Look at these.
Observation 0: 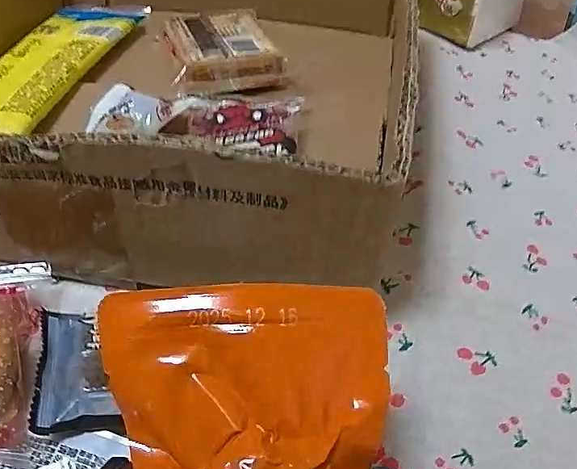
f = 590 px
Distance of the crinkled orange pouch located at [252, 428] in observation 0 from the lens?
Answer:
About 13 cm
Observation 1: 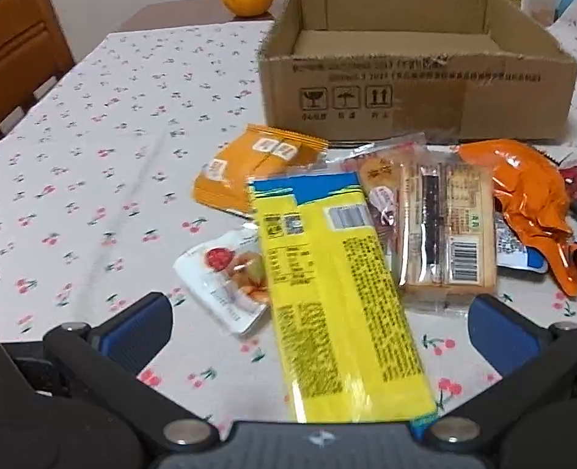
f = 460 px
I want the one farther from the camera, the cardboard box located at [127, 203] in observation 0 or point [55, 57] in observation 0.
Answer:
Point [55, 57] in observation 0
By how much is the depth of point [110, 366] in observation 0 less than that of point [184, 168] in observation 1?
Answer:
22 cm
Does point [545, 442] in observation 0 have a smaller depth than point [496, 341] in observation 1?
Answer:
No
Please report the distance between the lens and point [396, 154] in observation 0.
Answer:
About 20 cm
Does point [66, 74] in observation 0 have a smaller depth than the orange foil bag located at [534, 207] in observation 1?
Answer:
No
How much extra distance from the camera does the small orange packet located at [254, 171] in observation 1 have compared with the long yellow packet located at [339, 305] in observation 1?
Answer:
About 8 cm
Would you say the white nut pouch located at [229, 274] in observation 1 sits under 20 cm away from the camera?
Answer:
No
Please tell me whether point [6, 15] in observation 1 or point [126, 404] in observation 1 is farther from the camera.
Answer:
Point [6, 15] in observation 1
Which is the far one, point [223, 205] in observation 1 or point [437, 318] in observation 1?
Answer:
Point [223, 205] in observation 1
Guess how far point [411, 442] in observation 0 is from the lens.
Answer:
About 21 cm
